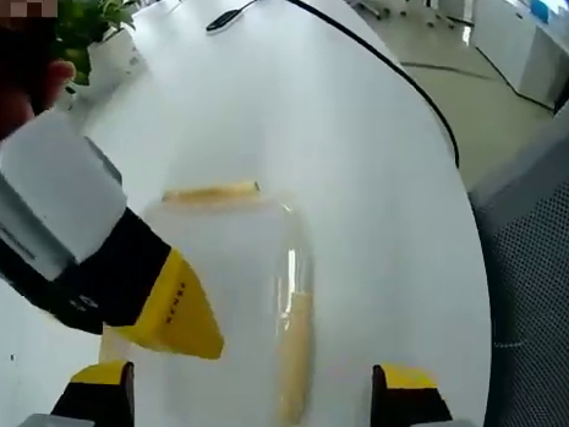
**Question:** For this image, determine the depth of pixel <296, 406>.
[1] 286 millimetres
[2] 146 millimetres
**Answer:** 2

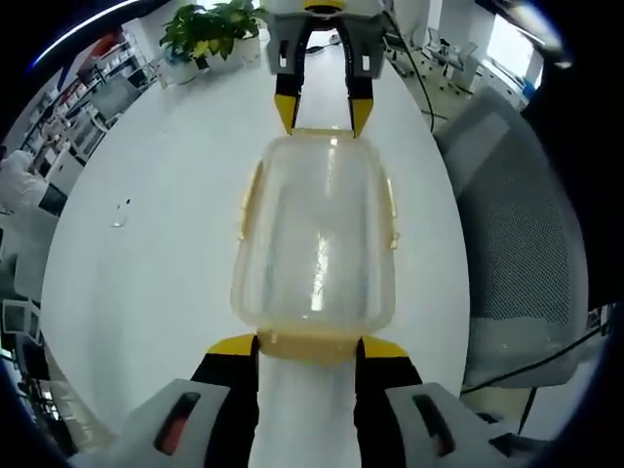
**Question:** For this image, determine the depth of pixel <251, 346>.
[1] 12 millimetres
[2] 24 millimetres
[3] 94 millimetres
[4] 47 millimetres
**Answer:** 3

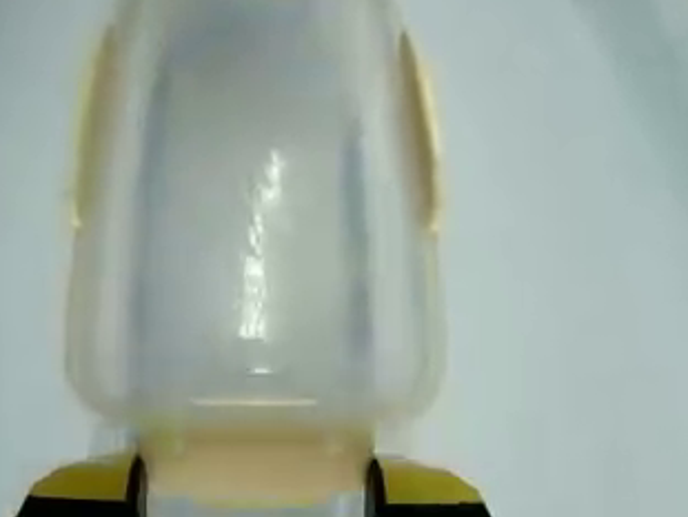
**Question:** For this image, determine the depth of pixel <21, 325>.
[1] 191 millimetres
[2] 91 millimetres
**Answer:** 1

